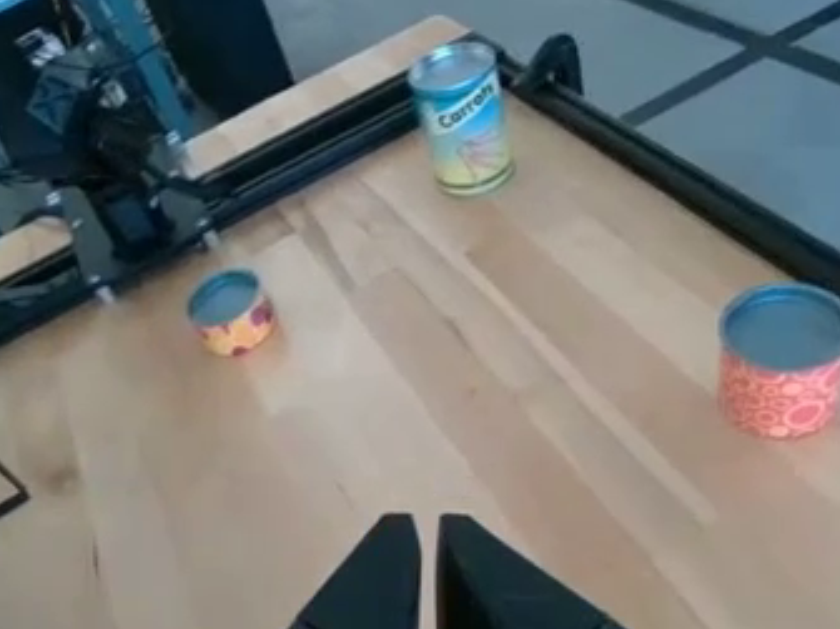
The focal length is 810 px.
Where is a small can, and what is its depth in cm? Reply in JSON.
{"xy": [450, 76], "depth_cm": 61.2}
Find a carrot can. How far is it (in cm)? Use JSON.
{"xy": [229, 306], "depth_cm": 61.7}
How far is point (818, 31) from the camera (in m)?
2.167
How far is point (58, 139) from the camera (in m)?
0.621
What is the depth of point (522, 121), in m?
0.716
